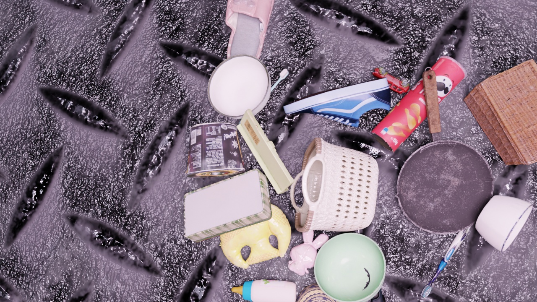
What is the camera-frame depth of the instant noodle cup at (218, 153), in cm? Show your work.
Edges: (186, 168), (245, 168)
Physical size across the line of sight ~ 13.2 cm
Apparent size = 245 - 186 = 59 px
Focal length ~ 380 px
Depth = focal length * physical size / apparent size = 380 * 13.2 / 59 = 85.0 cm
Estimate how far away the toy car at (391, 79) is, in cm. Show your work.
Edges: (373, 71), (408, 90)
Physical size across the line of sight ~ 9.2 cm
Apparent size = sqrt((408 - 373)**2 + (90 - 71)**2) = 40 px
Depth = focal length * physical size / apparent size = 380 * 9.2 / 40 = 87.4 cm
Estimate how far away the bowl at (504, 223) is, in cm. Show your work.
Edges: (523, 200), (492, 246)
Physical size across the line of sight ~ 11.5 cm
Apparent size = sqrt((523 - 492)**2 + (246 - 200)**2) = 55 px
Depth = focal length * physical size / apparent size = 380 * 11.5 / 55 = 79.5 cm
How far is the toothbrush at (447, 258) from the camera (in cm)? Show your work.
Edges: (466, 228), (421, 298)
Physical size across the line of sight ~ 18.0 cm
Apparent size = sqrt((466 - 421)**2 + (298 - 228)**2) = 83 px
Depth = focal length * physical size / apparent size = 380 * 18.0 / 83 = 82.4 cm
